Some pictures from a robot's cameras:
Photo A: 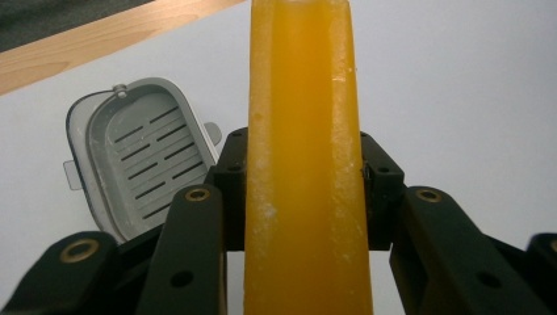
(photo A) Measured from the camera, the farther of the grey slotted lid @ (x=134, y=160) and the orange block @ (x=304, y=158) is the grey slotted lid.
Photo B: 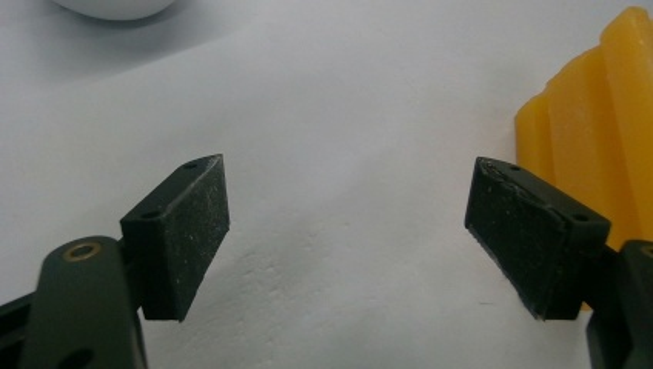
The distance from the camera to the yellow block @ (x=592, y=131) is 13 cm.
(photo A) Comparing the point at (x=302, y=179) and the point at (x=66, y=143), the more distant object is the point at (x=66, y=143).
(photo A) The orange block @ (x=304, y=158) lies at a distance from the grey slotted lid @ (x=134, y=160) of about 18 cm.
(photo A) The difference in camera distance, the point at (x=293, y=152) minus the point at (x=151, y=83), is -13 cm.
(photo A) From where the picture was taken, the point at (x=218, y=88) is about 27 cm away.
